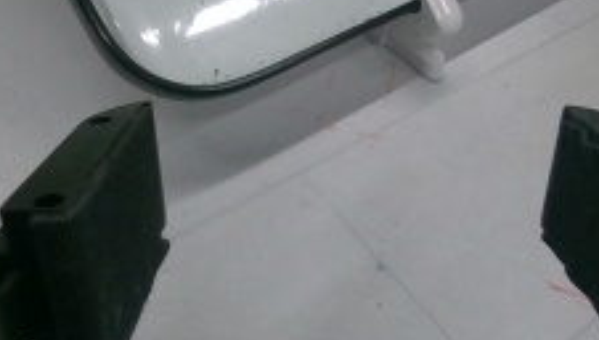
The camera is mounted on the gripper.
How far away from the viewer does the spot at pixel (109,57) sit in mm? Use a full sentence.

The spot at pixel (109,57) is at a depth of 161 mm.

Is the spot at pixel (258,240) or is the spot at pixel (56,216) the farther one from the camera? Use a full sentence.

Ranking the spot at pixel (258,240) and the spot at pixel (56,216) by depth, the farther comes out as the spot at pixel (258,240).

does the spot at pixel (128,9) sit further than 340 mm away from the lens

no

Let me know the depth of the spot at pixel (189,261). Use mm. Use a full sentence.

The distance between the lens and the spot at pixel (189,261) is 170 mm.

I want the one farther from the camera, the spot at pixel (282,123) or the spot at pixel (94,298). Use a full sentence.

Measured from the camera, the farther of the spot at pixel (282,123) and the spot at pixel (94,298) is the spot at pixel (282,123).

